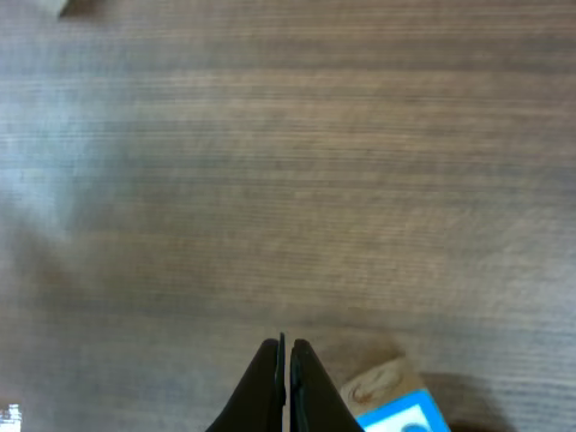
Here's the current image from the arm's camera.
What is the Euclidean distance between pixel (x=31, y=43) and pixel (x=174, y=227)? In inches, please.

Around 4.1 inches.

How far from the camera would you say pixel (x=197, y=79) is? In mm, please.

Around 160 millimetres.

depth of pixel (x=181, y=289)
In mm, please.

Around 159 millimetres.

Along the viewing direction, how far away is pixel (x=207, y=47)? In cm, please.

Around 15.9 centimetres.

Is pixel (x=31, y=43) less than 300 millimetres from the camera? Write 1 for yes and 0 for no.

1

